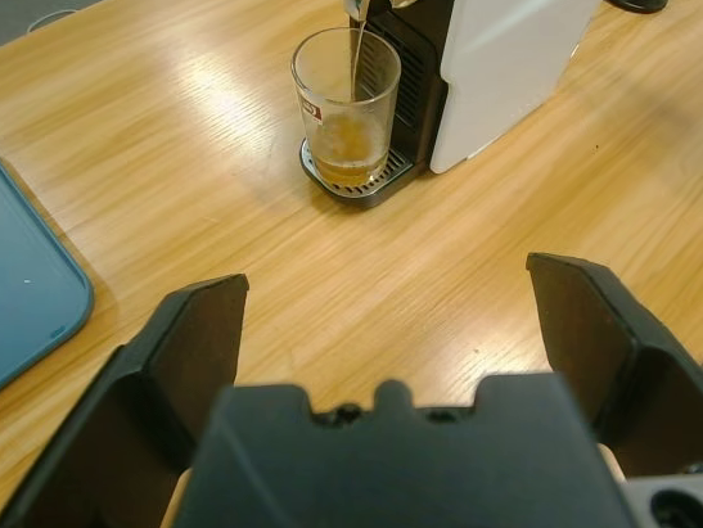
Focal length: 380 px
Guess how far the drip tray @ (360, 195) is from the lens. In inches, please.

Maybe 12.7 inches.

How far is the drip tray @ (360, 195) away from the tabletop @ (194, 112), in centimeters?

I'd say 19.3 centimeters.

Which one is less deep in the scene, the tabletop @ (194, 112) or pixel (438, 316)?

The nearer one is pixel (438, 316).

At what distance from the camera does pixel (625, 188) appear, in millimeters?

362 millimeters from the camera.

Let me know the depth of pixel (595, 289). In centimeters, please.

Pixel (595, 289) sits about 8.4 centimeters away.

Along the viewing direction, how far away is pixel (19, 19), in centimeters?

Roughly 162.4 centimeters from the viewpoint.

